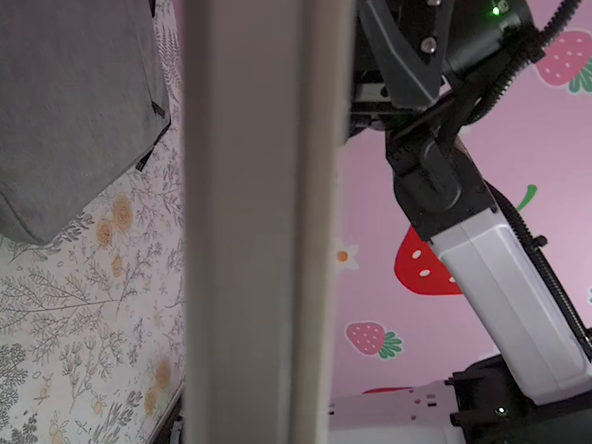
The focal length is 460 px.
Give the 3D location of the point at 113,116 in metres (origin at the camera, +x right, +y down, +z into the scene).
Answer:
(-0.176, -0.094, 0.418)

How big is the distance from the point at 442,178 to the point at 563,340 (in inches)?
6.42

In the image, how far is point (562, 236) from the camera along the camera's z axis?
715 millimetres

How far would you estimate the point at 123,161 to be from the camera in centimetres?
43.7

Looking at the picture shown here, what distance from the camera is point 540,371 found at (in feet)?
1.316

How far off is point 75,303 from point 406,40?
342 millimetres

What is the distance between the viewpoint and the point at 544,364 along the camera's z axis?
398mm

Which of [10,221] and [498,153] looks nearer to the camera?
[10,221]

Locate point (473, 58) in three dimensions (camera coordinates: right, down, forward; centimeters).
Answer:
(10.7, -9.5, 30.2)

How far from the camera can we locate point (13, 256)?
12.88 inches

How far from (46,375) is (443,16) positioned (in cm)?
36.9

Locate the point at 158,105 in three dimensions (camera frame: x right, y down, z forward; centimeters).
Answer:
(-16.1, -12.5, 51.2)

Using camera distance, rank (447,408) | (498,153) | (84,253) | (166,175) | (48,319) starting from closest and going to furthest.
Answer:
(48,319) → (84,253) → (447,408) → (166,175) → (498,153)

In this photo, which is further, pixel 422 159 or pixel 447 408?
pixel 447 408

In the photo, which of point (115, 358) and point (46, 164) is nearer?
point (46, 164)

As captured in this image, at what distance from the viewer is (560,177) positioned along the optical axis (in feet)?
2.274

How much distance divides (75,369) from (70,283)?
0.073 meters

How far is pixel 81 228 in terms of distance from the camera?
1.346 ft

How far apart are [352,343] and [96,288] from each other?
0.525m

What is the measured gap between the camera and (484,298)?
373 millimetres

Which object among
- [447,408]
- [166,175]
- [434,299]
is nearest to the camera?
[447,408]

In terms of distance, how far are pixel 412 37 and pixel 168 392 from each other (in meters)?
0.488

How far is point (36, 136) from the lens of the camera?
0.315m
